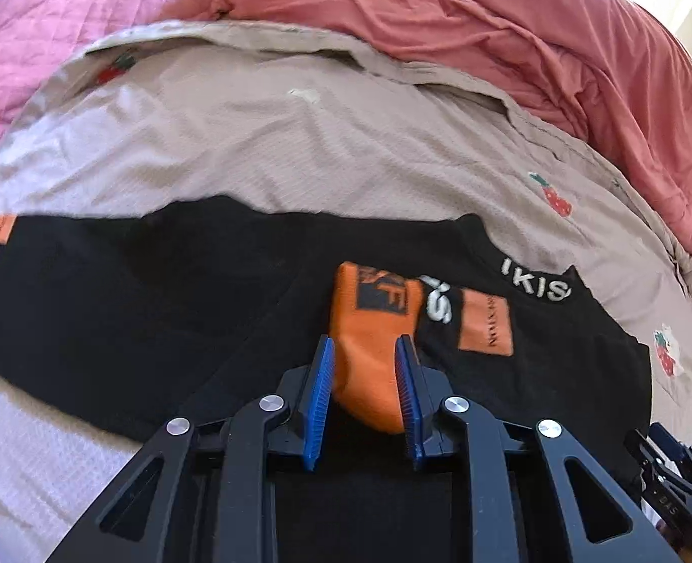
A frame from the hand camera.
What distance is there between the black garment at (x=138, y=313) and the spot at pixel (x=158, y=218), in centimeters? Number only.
6.1

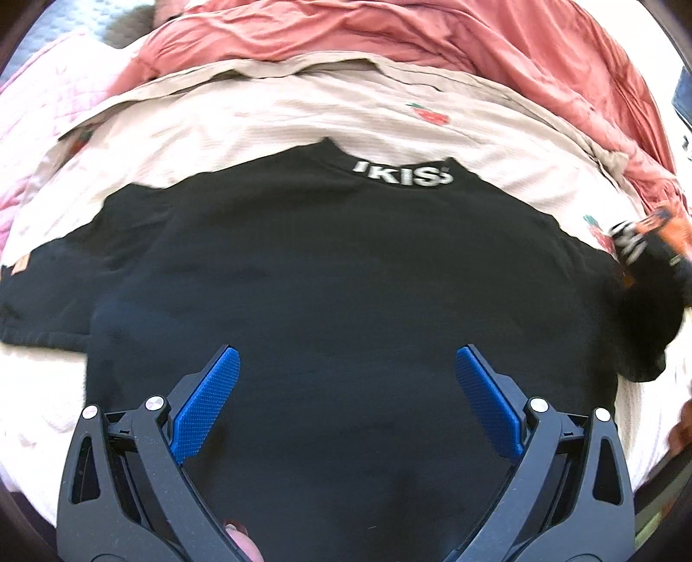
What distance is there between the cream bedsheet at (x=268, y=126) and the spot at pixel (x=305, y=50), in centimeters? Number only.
23.5

